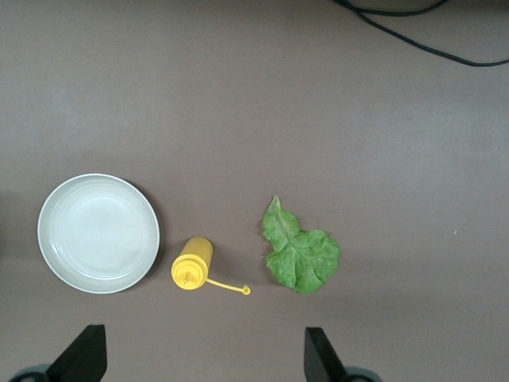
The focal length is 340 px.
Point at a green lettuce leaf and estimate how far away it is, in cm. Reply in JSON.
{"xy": [300, 254], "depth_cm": 56.2}
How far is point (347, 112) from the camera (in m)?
0.552
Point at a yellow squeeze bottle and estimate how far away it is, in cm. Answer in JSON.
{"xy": [194, 263], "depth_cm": 42.7}
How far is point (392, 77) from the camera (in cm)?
54.5
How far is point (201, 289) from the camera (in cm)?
58.8
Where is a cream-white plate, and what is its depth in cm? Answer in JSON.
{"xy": [97, 232], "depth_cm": 56.9}
